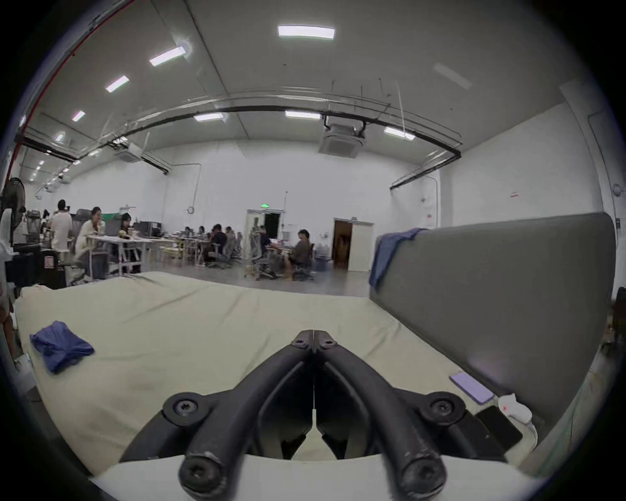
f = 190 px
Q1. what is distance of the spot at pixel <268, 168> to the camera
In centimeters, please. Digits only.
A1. 711.5

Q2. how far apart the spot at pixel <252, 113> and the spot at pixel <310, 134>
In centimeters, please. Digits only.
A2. 245.1

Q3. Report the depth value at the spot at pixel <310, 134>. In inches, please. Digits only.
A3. 258.0

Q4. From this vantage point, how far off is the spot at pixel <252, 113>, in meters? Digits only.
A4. 5.213

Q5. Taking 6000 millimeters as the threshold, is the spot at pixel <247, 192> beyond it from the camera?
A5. Yes.

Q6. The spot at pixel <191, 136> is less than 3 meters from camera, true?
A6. No.

